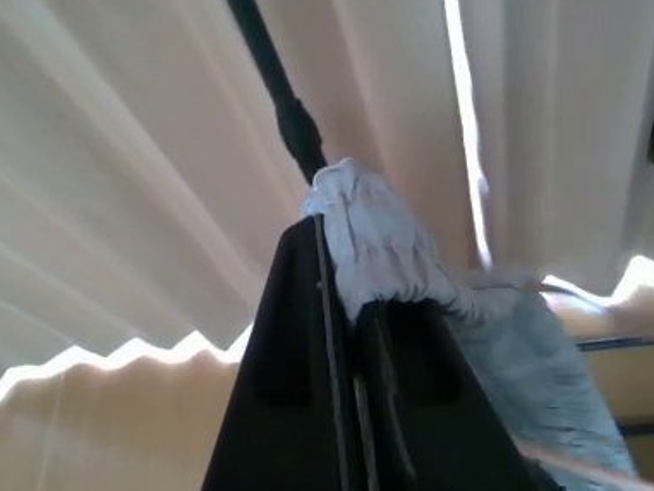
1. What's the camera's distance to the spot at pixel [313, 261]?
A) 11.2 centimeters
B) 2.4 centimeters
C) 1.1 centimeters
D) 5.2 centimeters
A) 11.2 centimeters
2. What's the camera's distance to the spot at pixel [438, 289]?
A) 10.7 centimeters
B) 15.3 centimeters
A) 10.7 centimeters
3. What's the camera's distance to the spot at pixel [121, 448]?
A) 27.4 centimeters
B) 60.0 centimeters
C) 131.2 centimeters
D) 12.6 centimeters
C) 131.2 centimeters
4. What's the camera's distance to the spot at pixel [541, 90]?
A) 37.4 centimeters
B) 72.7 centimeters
B) 72.7 centimeters
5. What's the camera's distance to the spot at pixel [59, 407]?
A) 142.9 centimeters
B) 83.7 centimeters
A) 142.9 centimeters
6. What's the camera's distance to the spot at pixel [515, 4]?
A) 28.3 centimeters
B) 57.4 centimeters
B) 57.4 centimeters
